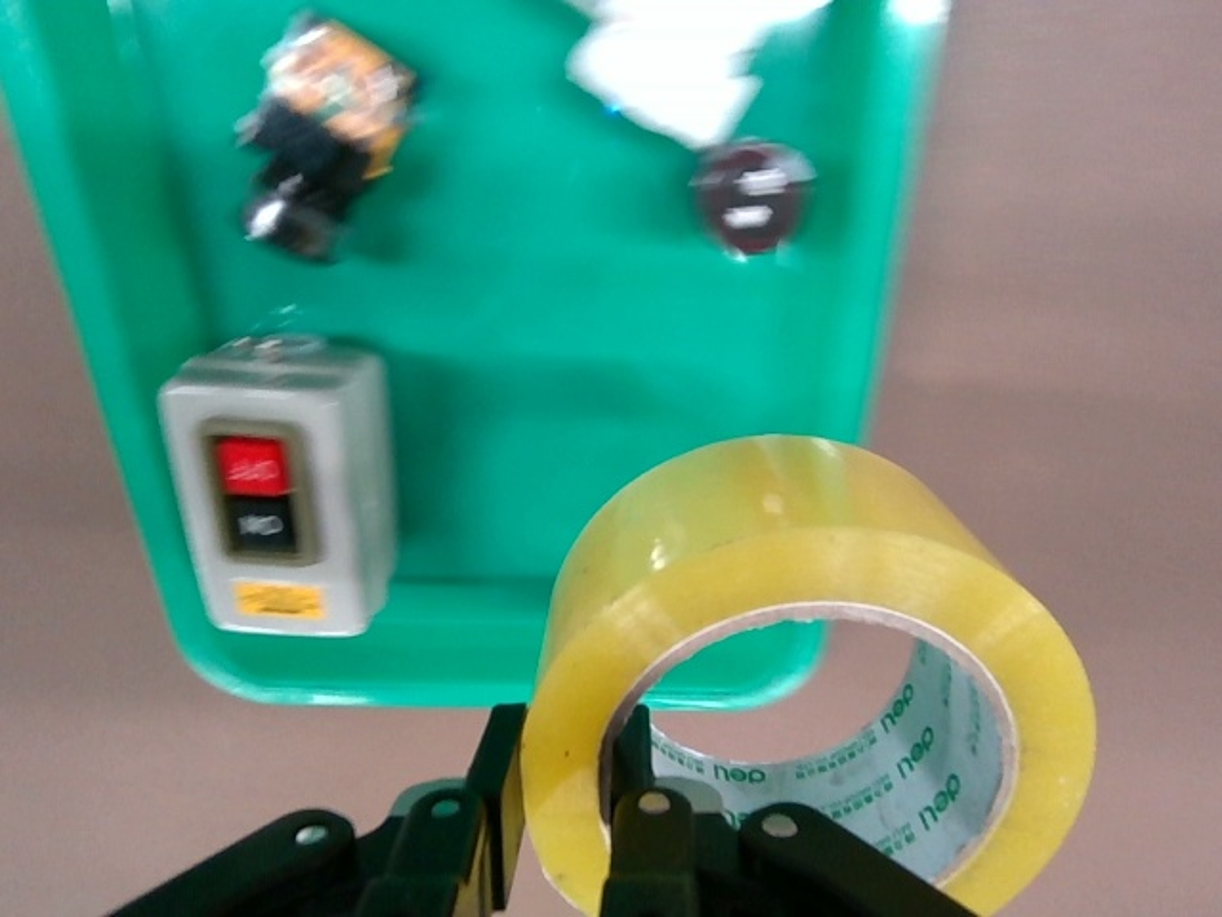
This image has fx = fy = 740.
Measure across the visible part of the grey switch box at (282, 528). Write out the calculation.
Real span ≈ 10.4 cm
Endpoints: (268, 339), (290, 632)
Span in the image = √((290 − 268)² + (632 − 339)²) = 294 px
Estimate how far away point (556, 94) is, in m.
0.23
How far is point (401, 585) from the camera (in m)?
0.32
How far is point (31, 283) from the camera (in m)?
0.26
